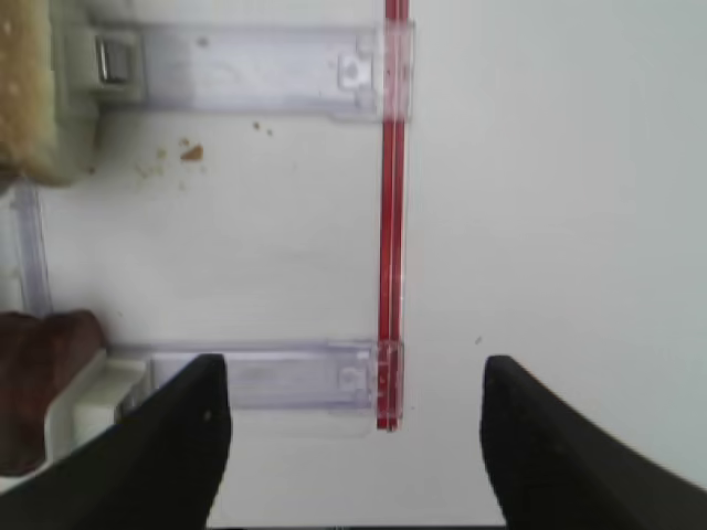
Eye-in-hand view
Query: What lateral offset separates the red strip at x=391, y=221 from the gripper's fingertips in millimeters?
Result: It comes to 17 millimetres to the right.
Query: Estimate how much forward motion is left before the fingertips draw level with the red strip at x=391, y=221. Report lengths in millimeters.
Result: About 139 millimetres, forward only.
